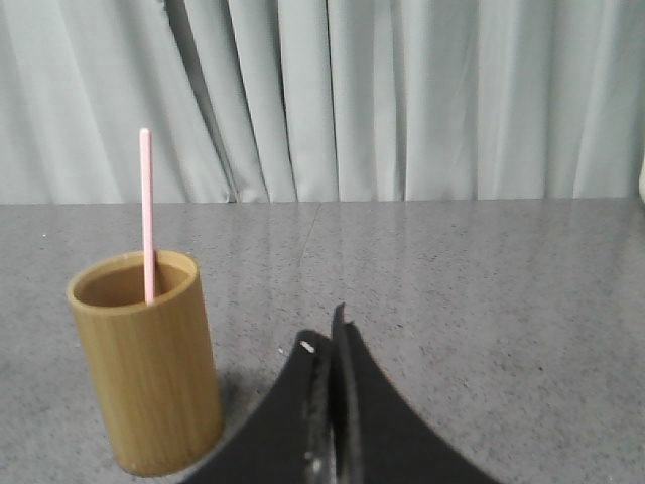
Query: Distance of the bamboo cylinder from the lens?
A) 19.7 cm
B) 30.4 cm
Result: B)
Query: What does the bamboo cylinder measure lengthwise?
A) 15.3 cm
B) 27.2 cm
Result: A)
